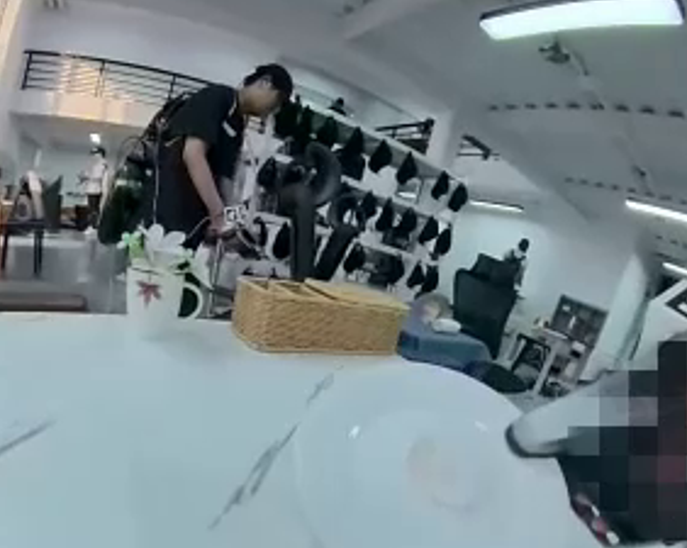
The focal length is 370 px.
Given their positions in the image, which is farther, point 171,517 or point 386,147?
point 386,147

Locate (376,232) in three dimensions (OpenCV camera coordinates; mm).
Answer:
(292, -374, 3405)

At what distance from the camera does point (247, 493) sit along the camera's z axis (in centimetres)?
21.9

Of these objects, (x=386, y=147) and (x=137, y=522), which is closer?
(x=137, y=522)

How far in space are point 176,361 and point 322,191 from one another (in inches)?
25.74

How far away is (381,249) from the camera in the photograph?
3.42 m

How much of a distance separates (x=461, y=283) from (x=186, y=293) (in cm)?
231.0

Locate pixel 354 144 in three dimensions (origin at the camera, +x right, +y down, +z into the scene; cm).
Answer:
(9.0, -103.9, 306.2)

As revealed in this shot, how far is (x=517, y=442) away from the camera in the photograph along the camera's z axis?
185 millimetres

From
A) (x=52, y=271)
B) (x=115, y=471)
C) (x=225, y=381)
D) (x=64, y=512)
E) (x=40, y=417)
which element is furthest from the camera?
(x=52, y=271)

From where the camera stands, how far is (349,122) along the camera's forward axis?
294.4 cm

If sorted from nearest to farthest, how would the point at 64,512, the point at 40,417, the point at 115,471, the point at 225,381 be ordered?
1. the point at 64,512
2. the point at 115,471
3. the point at 40,417
4. the point at 225,381

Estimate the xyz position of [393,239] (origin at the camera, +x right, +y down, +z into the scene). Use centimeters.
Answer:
(45.6, -32.0, 349.2)

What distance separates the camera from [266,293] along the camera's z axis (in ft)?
1.77

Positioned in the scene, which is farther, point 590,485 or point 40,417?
point 40,417

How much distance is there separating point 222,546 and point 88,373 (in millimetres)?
272

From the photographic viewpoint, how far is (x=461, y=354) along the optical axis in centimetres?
171.9

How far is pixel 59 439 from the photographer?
0.22 meters

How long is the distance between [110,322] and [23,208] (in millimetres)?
3161

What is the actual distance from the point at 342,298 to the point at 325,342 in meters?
0.08

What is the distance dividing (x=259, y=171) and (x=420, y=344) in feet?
6.06

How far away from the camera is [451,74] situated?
12.276ft

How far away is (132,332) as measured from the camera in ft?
1.59
